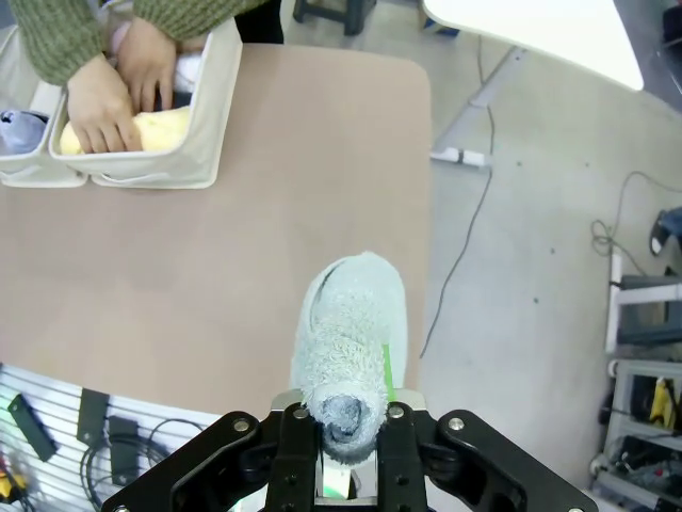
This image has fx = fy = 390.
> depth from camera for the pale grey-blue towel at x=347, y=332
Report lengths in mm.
132 millimetres
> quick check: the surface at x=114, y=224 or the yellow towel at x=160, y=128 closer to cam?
The yellow towel at x=160, y=128
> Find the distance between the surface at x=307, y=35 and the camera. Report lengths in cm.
157.8 centimetres
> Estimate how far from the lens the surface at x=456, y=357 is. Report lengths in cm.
147.8 centimetres
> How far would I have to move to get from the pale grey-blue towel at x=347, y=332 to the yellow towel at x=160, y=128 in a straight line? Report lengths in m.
0.437 metres
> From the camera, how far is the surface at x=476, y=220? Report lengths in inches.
61.0 inches
